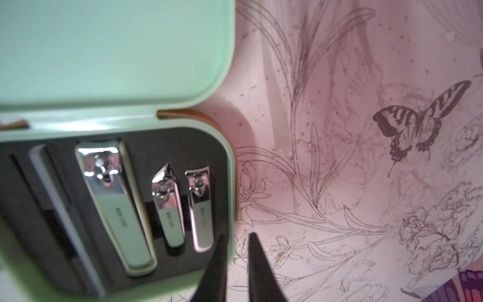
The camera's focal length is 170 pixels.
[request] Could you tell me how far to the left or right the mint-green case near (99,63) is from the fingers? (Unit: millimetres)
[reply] I need to move sideways to line up with the mint-green case near (99,63), and the move is 48 millimetres to the left.
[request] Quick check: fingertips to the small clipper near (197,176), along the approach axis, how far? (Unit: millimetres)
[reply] Projected onto the approach axis, the distance from the fingertips to the small clipper near (197,176) comes to 11 millimetres.
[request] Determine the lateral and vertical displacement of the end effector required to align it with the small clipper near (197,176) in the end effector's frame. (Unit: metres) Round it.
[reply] Aligning the claw with the small clipper near (197,176) in the tool frame takes 0.02 metres to the left and 0.04 metres up.
